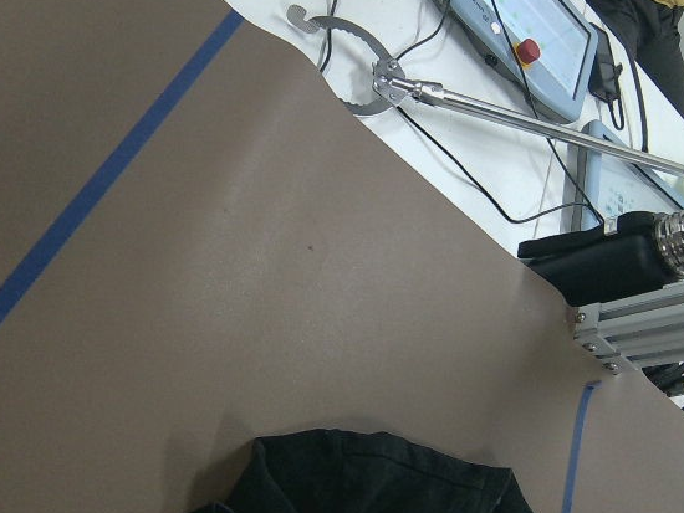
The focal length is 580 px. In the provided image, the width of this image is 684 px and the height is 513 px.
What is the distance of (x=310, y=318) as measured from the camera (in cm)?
35.3

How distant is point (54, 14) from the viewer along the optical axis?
315 millimetres

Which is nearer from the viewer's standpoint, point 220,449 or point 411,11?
point 220,449

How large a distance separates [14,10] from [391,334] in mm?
285

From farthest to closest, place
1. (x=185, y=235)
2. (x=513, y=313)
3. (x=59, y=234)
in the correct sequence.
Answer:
1. (x=513, y=313)
2. (x=185, y=235)
3. (x=59, y=234)

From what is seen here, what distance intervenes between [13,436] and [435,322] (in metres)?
0.268

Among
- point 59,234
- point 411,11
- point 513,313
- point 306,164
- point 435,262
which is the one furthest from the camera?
point 411,11

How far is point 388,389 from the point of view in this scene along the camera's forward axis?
372 mm

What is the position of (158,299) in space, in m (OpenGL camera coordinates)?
(-0.096, -0.023, -0.302)

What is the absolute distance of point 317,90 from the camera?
41.0cm

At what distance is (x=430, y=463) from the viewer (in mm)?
368

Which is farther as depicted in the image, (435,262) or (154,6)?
(435,262)

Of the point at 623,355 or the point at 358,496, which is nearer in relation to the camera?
the point at 358,496

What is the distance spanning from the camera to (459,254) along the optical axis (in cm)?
44.9

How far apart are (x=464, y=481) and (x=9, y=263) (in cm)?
29.7

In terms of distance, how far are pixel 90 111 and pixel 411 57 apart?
43.7 cm

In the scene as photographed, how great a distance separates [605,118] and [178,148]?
762 millimetres

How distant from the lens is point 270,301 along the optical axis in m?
0.341

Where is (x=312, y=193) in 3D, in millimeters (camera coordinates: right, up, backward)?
(-19, 42, -383)

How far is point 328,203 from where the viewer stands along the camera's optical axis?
1.273 feet

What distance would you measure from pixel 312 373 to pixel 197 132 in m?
0.159

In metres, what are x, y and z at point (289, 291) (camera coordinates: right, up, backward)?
(-0.032, -0.021, -0.350)

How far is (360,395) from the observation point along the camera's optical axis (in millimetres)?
358
